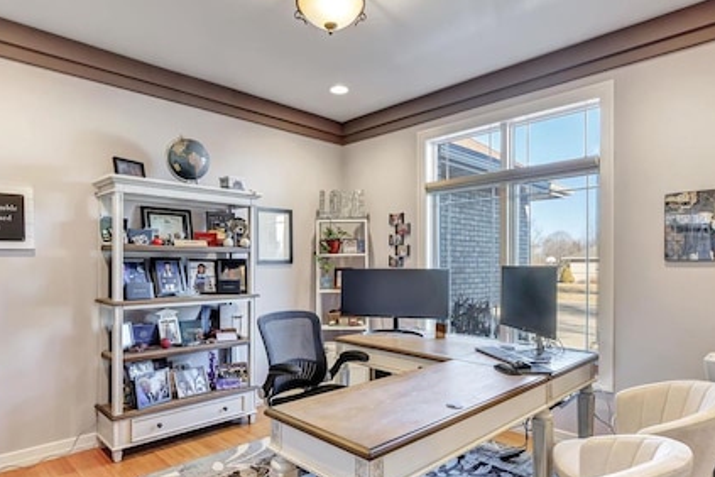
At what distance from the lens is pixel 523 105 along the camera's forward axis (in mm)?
3547

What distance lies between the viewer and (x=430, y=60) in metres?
3.44

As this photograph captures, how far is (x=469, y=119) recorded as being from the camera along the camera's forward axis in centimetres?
389

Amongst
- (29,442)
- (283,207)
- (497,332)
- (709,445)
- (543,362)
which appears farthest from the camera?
(283,207)

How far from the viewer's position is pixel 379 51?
330cm

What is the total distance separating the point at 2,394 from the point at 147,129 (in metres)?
2.06

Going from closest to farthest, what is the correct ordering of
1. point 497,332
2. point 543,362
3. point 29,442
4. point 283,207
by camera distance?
1. point 543,362
2. point 29,442
3. point 497,332
4. point 283,207

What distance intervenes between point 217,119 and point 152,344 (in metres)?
1.92

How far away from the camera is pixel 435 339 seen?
331 centimetres

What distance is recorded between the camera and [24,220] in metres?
2.98

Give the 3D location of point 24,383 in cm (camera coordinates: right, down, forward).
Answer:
(-217, 95, 297)

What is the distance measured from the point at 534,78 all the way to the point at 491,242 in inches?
49.8

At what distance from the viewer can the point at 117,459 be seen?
117 inches

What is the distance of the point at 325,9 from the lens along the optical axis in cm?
226

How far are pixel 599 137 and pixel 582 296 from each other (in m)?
1.09

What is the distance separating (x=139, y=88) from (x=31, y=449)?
8.57 ft

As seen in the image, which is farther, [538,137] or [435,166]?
[435,166]

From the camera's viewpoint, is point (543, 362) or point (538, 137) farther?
point (538, 137)

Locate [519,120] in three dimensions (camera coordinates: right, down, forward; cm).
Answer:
(127, -91, 366)

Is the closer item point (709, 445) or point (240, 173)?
point (709, 445)

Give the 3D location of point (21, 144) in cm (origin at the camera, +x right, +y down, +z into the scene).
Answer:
(-216, -60, 302)

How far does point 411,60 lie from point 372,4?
0.80m

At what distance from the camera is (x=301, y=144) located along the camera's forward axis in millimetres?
4636
